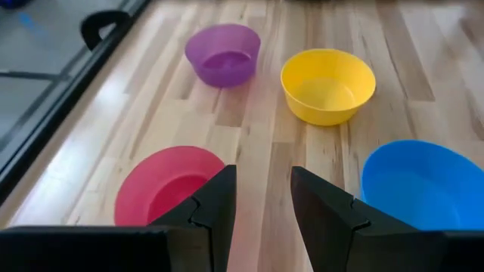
Prompt: From the camera's perspective, does the hand sit right or left of the pink bowl @ (175,171)?
(A) right
(B) left
Response: (A) right

Prompt: Okay, so there's the blue bowl @ (422,182). Is the purple bowl @ (222,47) farther from the camera than that, or closer?
(A) farther
(B) closer
Response: (A) farther

Prompt: From the viewpoint of the camera, is the pink bowl @ (175,171) to the right or left of the yellow bowl @ (328,81)?
(A) right
(B) left
Response: (B) left

Prompt: In the picture, is the blue bowl @ (422,182) further left or further right than the yellow bowl @ (328,81)?
(A) right
(B) left
Response: (A) right

Prompt: Which vertical direction in image space decreases the gripper's distance from the blue bowl @ (422,182)?
(A) down
(B) up
Response: (A) down

Prompt: From the purple bowl @ (222,47), is the gripper toward the left or right edge of the image?
(A) right
(B) left
Response: (A) right

Prompt: With respect to the pink bowl @ (175,171), where is the purple bowl @ (222,47) in depth from the camera: farther or closer?
(A) farther
(B) closer
Response: (A) farther

